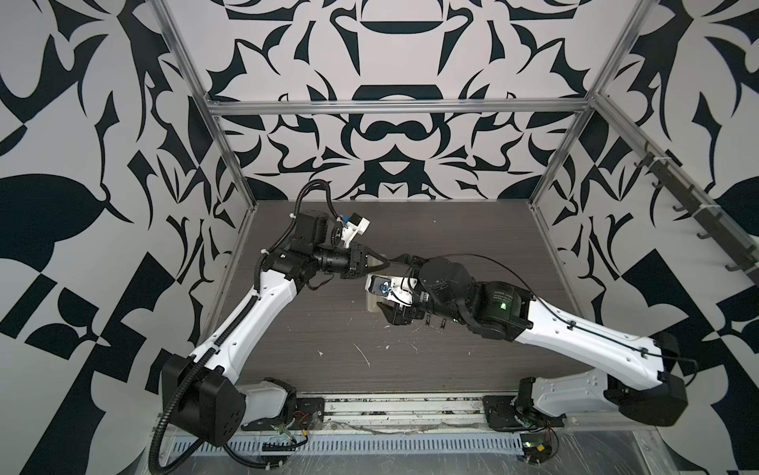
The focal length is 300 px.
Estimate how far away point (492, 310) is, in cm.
45.1
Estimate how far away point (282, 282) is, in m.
0.518
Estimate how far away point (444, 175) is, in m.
1.181
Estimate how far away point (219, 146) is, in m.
1.033
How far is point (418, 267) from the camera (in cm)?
48.5
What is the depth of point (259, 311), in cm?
47.6
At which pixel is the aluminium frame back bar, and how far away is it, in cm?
(219, 108), 94.2 cm
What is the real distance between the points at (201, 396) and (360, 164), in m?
0.899
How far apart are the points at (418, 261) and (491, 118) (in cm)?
66.6
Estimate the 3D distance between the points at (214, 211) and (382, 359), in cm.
73.8
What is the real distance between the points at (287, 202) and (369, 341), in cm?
68.8
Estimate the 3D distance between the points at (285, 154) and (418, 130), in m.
0.490
